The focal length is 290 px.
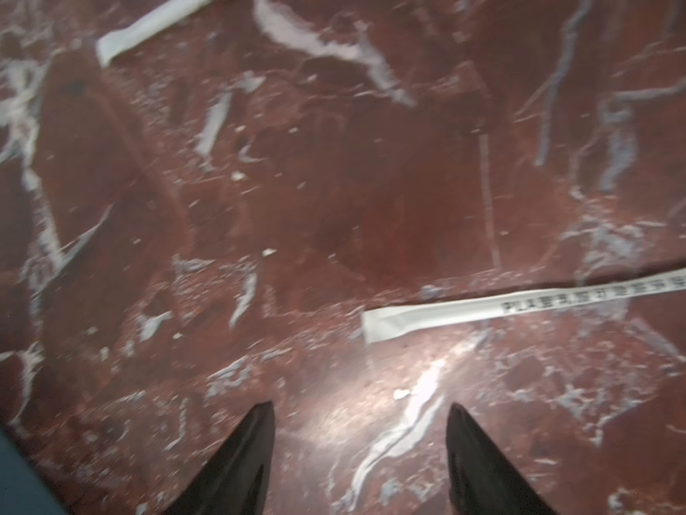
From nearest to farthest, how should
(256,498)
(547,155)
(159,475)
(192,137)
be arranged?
(256,498) → (547,155) → (192,137) → (159,475)

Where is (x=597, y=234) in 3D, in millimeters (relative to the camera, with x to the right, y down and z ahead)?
(117, -10, 127)

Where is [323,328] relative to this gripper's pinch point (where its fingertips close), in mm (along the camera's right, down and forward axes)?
(-15, -14, 61)

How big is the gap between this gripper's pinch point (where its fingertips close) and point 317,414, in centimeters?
7.9

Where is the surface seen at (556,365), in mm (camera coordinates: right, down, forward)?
(105, 49, 138)

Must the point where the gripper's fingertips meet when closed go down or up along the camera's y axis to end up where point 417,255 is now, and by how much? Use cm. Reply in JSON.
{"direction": "up", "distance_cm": 5.0}

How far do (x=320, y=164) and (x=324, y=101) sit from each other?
28 mm

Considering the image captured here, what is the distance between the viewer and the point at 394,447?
0.525 feet

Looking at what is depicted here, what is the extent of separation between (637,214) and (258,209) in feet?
0.588

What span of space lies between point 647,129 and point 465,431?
5.62 inches

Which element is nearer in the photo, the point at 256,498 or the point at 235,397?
the point at 256,498

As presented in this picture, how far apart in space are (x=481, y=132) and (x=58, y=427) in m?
0.306

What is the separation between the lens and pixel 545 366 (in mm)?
139

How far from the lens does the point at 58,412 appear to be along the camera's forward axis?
0.650 ft

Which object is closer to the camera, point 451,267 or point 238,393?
point 451,267

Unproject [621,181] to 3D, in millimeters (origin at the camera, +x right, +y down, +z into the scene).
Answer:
(124, -31, 122)

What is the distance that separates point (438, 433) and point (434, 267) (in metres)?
0.085

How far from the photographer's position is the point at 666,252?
0.123 m

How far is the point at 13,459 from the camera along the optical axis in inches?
8.02

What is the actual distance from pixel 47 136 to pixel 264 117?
0.132 metres

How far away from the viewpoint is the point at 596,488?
143mm

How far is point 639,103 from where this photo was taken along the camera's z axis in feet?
0.384

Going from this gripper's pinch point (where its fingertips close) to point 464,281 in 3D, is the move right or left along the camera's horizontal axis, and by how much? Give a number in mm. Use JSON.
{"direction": "right", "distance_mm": 56}

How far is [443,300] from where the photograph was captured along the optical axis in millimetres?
144

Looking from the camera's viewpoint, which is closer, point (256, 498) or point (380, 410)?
point (256, 498)

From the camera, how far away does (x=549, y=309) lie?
135 millimetres

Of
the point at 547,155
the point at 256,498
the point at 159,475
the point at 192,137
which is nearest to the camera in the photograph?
the point at 256,498
